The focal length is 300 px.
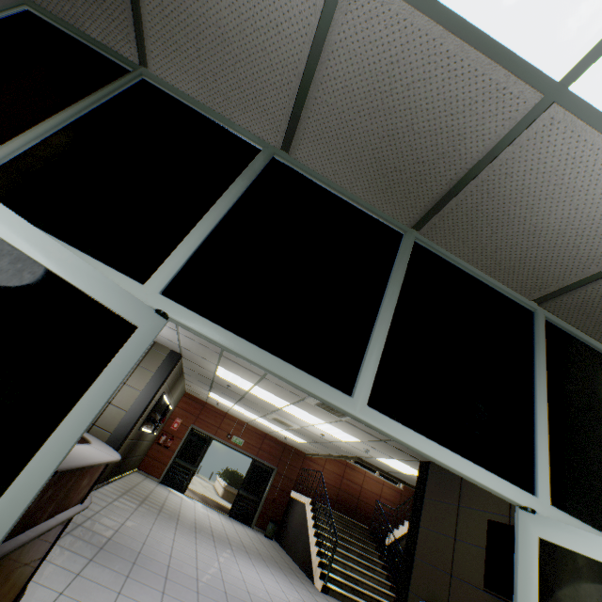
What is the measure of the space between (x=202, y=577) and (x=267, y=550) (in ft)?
17.5

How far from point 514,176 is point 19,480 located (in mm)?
2388

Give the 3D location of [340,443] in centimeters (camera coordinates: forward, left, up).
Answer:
(874, -113, -414)

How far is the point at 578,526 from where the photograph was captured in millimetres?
1497

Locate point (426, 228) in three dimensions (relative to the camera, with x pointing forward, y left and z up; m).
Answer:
(1.98, -0.83, 0.48)

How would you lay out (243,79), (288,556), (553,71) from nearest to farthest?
1. (553,71)
2. (243,79)
3. (288,556)

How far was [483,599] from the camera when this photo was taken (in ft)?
13.9

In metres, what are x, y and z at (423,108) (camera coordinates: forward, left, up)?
(1.46, -0.60, 0.93)

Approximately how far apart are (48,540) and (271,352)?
9.18ft

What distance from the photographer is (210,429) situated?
503 inches

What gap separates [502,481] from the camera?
1470mm

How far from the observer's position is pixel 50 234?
1313mm

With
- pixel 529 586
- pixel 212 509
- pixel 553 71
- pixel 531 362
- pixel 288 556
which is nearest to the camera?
pixel 553 71

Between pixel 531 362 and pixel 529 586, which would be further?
pixel 531 362

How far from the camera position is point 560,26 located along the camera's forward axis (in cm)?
110

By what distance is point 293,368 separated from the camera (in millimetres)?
1378

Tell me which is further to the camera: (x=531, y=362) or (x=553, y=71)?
(x=531, y=362)

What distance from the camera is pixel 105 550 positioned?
13.8 feet

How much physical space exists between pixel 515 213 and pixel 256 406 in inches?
353

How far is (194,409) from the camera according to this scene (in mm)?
12898

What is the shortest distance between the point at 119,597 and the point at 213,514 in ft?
27.9

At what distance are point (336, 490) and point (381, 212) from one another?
1448cm

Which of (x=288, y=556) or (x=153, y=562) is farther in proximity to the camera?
(x=288, y=556)
